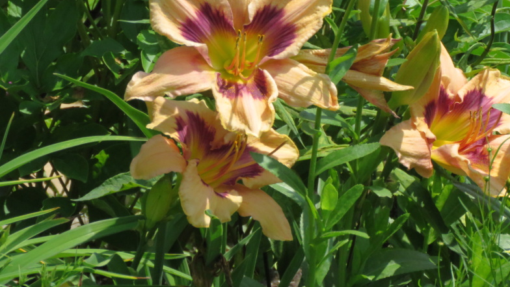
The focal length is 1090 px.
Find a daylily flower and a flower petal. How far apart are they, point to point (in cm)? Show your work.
Daylily flower: pixel (237, 44), depth: about 78.2 cm
Flower petal: pixel (172, 75), depth: about 74.3 cm
Gap in the image plane: about 4.7 cm
Depth gap = 78.2 - 74.3 = 3.9 cm
Total distance = sqrt(gap in the image plane^2 + depth gap^2) = sqrt(4.7^2 + 3.9^2) = 6.1 cm
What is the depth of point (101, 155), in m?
0.96
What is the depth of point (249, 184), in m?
0.80
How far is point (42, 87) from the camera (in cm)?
90.0
